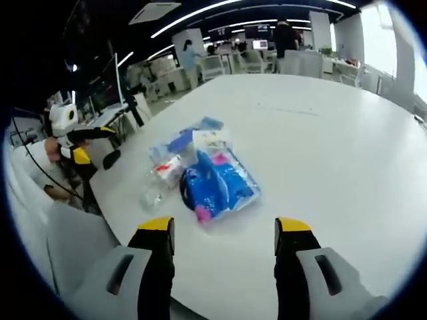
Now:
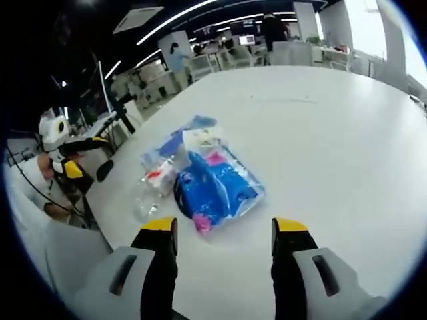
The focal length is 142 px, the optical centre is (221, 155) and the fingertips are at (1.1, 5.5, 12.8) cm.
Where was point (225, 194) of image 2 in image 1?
[226, 190]
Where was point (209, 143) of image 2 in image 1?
[216, 145]
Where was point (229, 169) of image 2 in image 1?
[231, 170]
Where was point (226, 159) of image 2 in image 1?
[229, 160]
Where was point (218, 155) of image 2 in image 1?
[223, 155]
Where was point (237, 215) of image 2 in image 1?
[235, 209]
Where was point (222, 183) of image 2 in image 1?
[224, 181]
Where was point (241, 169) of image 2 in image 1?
[242, 171]
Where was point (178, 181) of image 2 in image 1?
[184, 175]
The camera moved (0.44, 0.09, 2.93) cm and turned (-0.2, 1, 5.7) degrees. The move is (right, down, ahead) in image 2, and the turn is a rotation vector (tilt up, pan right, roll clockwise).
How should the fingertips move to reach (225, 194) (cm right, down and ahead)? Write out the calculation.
Match in image 1: (226, 190)
Lens distortion: small
Without the rotation = (226, 190) rotated by (0.2, -1, -5.7) degrees = (227, 189)
Disparity in y = 189 - 194 = -5 px, too small to triangulate
Depth: about 18.0 cm
Right of the camera: about 0.6 cm
Down from the camera: about 5.1 cm
From the fingertips = (right, down, depth) - fingertips = (0.6, 5.1, 18.0) - (1.1, 5.5, 12.8) = (-0.5, -0.4, 5.2) cm
Would closing now pinch that exact spot? no
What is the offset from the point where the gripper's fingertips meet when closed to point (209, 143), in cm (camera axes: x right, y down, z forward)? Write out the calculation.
Match in image 1: (216, 145)
Lens distortion: small
Without the rotation = (216, 145) rotated by (0.2, -1, -5.7) degrees = (213, 145)
Disparity in x = 213 - 209 = 4 px, too small to triangulate
Depth: about 26.5 cm
Right of the camera = (x - centre x) * depth / focal length = (209 - 221) * 26.5 / 142 = -2.2 cm
Down from the camera = (y - centre y) * depth / focal length = (143 - 155) * 26.5 / 142 = -2.2 cm
From the fingertips = (right, down, depth) - fingertips = (-2.2, -2.2, 26.5) - (1.1, 5.5, 12.8) = (-3.3, -7.7, 13.7) cm
Would closing now pinch that exact spot? no
